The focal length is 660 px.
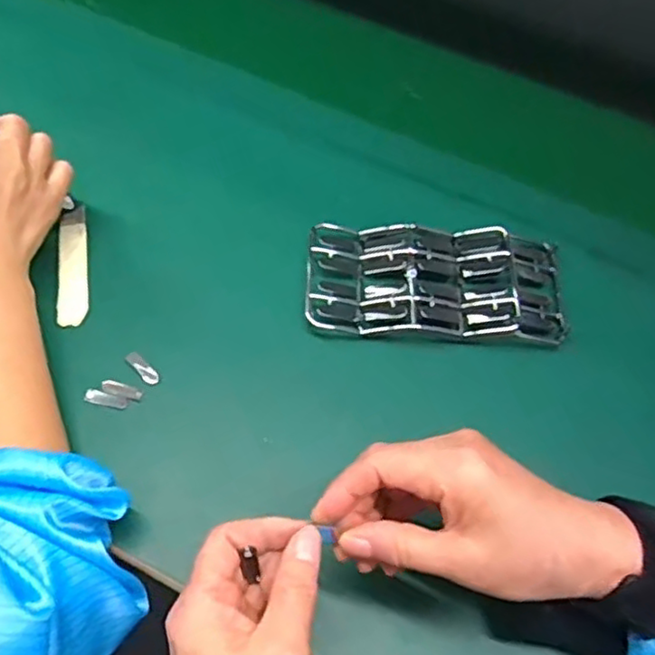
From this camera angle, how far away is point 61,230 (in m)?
0.496

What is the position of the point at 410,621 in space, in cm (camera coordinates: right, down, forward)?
(4.7, 16.6, 37.4)

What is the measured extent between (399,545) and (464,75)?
1.727 feet

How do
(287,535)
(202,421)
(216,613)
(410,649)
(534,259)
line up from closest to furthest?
1. (216,613)
2. (287,535)
3. (410,649)
4. (202,421)
5. (534,259)

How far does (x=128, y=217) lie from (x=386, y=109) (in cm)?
35.3

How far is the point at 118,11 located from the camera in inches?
26.82

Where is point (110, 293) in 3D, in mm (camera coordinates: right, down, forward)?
(-154, -24, 471)

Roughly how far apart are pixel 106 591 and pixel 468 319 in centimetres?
28.5

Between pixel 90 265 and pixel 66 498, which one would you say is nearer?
pixel 66 498

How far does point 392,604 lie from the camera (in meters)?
0.377

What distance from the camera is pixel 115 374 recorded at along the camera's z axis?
1.446ft

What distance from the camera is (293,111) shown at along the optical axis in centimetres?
56.2

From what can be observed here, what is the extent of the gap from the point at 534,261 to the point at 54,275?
1.151 feet

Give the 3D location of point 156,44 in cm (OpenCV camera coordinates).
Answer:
(-15.8, -26.1, 61.3)

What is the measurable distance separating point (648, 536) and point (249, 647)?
0.189 metres

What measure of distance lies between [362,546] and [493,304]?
0.713ft

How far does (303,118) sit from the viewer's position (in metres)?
0.557

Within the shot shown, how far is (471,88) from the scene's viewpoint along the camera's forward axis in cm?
68.6

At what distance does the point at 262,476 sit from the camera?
445 mm

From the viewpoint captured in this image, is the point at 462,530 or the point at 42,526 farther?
the point at 42,526

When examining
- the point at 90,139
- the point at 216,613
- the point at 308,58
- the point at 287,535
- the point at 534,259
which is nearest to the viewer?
the point at 216,613

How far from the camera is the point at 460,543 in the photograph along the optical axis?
30.0 centimetres

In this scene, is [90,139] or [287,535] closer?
[287,535]
